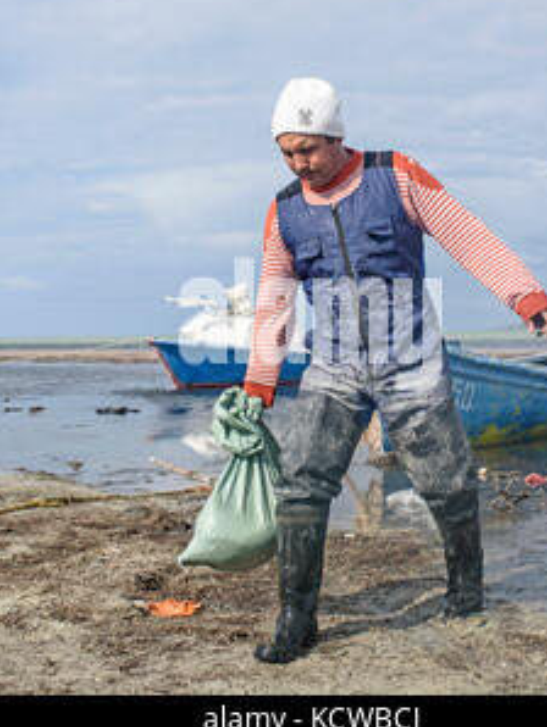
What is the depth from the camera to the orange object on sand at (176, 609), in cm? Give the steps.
Edge pixels: (145, 608), (200, 608)
Actual size parallel to the image plane ≈ 27.6 cm
Size in pixels = 200 - 145 = 55 px
Focal length ≈ 840 px
Depth = focal length · actual size / size in pixels = 840 · 27.6 / 55 = 421.5 cm
